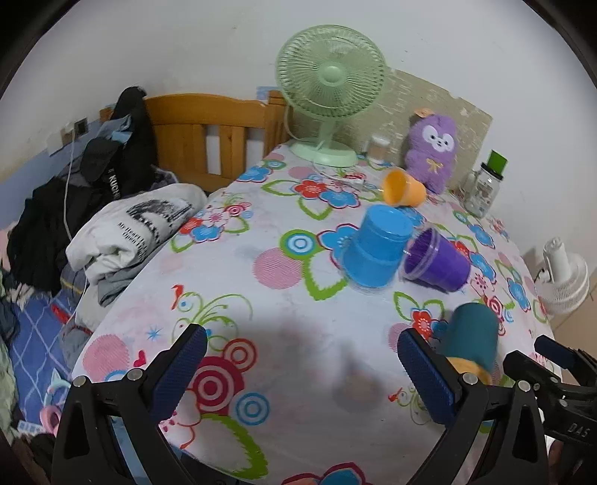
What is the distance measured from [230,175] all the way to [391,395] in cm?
78.0

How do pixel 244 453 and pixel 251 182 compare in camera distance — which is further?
pixel 251 182

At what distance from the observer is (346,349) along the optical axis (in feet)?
0.663

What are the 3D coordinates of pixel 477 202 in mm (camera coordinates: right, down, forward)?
(462, -151, 453)

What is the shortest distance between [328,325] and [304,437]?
110 mm

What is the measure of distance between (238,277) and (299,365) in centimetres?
11.4

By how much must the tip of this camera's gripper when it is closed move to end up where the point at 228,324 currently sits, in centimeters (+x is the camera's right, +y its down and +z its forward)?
(-6.7, 2.5, 7.2)

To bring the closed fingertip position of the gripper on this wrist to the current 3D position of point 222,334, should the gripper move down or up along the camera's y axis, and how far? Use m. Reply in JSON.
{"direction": "down", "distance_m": 0.033}

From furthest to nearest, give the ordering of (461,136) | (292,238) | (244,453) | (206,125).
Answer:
(206,125), (461,136), (292,238), (244,453)

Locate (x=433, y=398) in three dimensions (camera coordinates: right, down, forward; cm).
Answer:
(5.3, 5.5, 6.8)

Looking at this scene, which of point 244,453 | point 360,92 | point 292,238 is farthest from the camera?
point 360,92

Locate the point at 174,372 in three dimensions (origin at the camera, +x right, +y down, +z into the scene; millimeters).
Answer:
(-51, 45, 75)

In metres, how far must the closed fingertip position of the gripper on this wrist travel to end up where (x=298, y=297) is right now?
0.107

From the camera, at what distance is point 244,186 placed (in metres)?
0.381

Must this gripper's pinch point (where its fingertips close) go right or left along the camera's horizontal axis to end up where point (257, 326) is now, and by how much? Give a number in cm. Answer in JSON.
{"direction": "left", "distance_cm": 4.0}

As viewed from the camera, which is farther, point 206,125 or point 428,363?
point 206,125

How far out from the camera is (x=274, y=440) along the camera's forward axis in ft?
0.446

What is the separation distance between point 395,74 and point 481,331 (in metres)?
0.627

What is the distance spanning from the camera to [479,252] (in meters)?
0.359

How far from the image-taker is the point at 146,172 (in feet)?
2.220

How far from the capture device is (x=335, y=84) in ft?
1.095

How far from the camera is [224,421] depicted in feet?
0.458

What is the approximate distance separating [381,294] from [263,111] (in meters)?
0.591

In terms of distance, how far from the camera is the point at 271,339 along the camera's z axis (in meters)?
0.200

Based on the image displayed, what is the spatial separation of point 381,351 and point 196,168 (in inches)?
33.09

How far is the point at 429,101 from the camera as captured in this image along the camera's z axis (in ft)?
1.451
